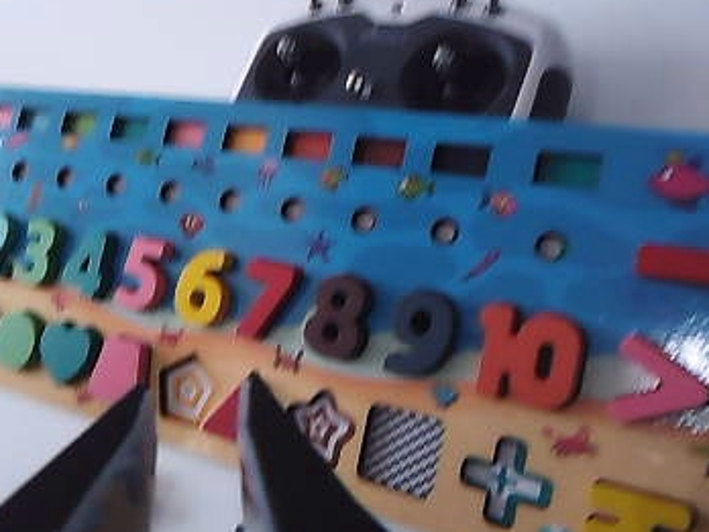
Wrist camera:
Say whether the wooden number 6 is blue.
No, it's yellow.
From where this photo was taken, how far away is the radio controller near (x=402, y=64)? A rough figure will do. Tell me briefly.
Around 45cm.
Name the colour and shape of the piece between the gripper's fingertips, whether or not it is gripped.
A red, triangular-looking piece
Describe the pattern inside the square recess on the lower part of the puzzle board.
Black and white diagonal woven-look pattern
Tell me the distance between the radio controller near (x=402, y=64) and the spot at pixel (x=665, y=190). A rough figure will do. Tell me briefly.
approx 14cm
